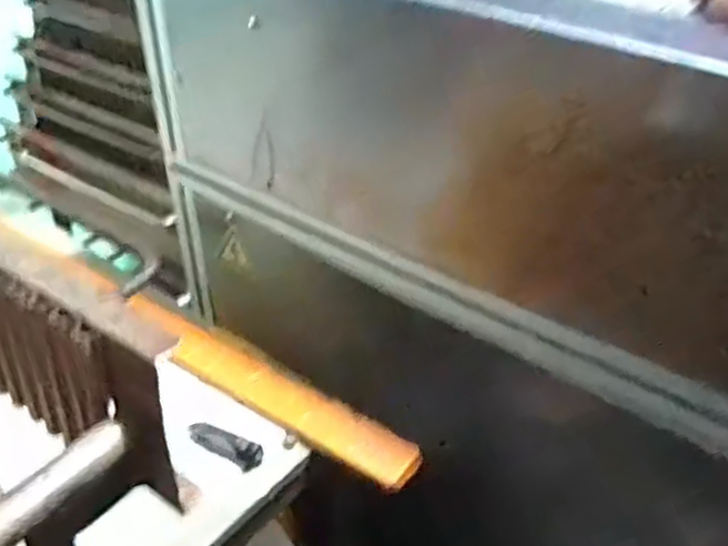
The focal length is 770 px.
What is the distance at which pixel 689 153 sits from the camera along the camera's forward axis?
0.363m

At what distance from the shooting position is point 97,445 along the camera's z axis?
0.265 metres

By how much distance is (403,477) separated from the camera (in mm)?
456

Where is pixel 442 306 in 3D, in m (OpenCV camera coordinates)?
(0.051, 0.022, 0.498)

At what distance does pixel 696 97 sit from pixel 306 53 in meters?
0.245

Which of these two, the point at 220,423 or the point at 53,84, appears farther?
the point at 53,84

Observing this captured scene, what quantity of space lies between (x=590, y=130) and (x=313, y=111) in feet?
0.619

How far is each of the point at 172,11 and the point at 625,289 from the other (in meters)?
0.351

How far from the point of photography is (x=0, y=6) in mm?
919

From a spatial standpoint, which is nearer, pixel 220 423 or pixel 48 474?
pixel 48 474

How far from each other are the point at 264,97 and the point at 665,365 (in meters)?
0.303

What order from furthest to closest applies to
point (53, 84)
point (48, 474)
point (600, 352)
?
point (53, 84)
point (600, 352)
point (48, 474)

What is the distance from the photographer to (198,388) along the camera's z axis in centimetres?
51.0

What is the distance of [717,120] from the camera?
34.4 centimetres

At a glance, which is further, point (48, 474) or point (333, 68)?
point (333, 68)

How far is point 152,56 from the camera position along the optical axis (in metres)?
0.570

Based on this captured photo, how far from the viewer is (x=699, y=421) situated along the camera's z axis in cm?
41.9

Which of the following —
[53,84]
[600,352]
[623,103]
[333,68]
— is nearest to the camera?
[623,103]

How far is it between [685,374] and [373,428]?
0.602ft

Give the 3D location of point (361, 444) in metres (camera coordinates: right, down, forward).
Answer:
(-0.002, 0.105, 0.472)

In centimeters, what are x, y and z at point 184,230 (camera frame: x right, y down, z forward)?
(-15.4, -3.7, 66.3)

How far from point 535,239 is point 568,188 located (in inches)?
1.51

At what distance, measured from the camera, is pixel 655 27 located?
36.0 centimetres
